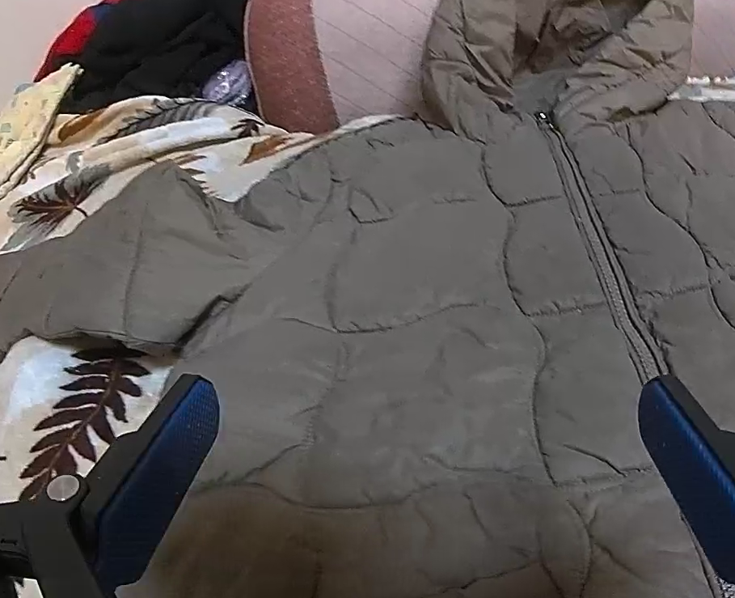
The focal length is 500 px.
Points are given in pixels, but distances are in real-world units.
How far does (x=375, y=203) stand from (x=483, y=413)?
18.2cm

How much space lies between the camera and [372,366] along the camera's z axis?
237 mm

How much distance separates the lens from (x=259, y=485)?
20.1 cm

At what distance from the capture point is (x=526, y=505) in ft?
0.565

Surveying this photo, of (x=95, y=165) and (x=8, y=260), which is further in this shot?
(x=95, y=165)

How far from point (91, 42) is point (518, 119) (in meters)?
0.676

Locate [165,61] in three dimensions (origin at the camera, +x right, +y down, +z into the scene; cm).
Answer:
(-29.3, -31.7, 59.7)

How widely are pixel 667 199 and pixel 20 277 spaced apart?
54.1 centimetres

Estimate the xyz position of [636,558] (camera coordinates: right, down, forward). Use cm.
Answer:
(9.1, 9.7, 14.2)

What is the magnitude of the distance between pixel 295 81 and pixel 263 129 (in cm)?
6.8

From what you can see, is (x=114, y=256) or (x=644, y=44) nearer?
(x=114, y=256)

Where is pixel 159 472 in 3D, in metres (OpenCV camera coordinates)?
(-0.041, 0.035, 0.088)

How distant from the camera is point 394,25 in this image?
490mm

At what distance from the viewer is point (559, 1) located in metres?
0.412

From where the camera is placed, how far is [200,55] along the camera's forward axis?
0.600 m

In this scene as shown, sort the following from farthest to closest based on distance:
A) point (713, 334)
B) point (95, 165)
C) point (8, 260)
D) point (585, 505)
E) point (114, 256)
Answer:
point (95, 165) → point (8, 260) → point (114, 256) → point (713, 334) → point (585, 505)

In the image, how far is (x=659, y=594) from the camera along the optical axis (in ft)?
0.422

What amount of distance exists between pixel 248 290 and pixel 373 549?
171 millimetres

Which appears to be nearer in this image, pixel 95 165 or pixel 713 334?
pixel 713 334

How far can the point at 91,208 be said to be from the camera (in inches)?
19.26

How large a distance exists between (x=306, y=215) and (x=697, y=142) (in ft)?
1.023

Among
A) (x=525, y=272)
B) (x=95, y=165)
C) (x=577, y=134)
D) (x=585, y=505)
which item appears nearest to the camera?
(x=585, y=505)

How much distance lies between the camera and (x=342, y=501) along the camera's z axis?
191 mm
